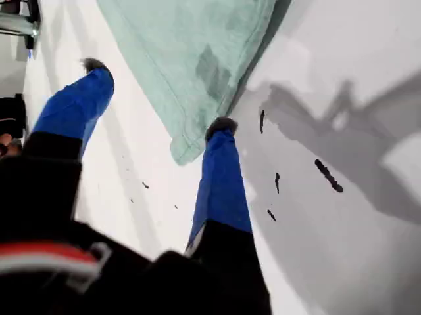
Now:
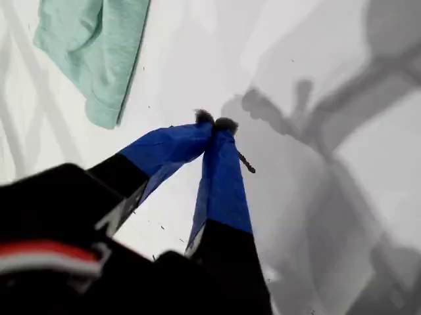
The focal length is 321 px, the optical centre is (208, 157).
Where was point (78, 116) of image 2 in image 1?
[130, 103]
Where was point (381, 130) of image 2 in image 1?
out of view
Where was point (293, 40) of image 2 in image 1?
out of view
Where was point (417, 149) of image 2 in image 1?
out of view
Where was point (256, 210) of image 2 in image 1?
[341, 253]
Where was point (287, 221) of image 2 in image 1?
[386, 276]
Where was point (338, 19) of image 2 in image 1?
out of view
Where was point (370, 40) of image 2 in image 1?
out of view
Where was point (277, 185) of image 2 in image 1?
[377, 228]
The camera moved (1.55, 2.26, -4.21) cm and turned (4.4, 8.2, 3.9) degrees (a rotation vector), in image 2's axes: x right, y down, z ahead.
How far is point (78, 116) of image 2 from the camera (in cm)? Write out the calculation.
In image 1: (130, 103)
Lens distortion: small
Corrected for the turn = (130, 103) rotated by (-4.4, -8.2, -3.9) degrees = (77, 133)
Parallax in y = 133 − 116 = 17 px
Pixels from centre = 133 − 157 = -24 px
Depth = (focal length × move down − pixels from centre × move ahead) / parallax = (321 × 2.26 − (-24) × (-4.21)) / 17 = (725.46 − 101.04) / 17 = 624.42 / 17 = 36.7 cm
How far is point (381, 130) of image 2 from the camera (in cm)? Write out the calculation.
In image 1: out of view, so can't triangulate
Depth ≈ 15.3 cm
